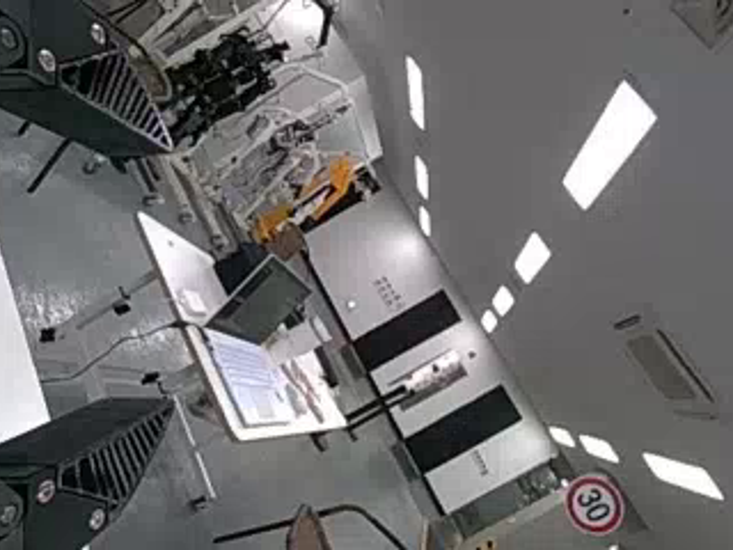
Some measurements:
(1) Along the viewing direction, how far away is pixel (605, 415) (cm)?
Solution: It's roughly 573.2 cm from the lens.
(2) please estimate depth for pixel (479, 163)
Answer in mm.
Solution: Around 5129 mm.
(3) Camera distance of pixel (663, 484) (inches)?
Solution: It's 207.2 in away.
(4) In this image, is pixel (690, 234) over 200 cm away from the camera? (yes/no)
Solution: Yes.
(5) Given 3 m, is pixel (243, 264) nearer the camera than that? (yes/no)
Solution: Yes.
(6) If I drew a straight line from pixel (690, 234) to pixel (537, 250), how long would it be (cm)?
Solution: They're about 218.6 cm apart.
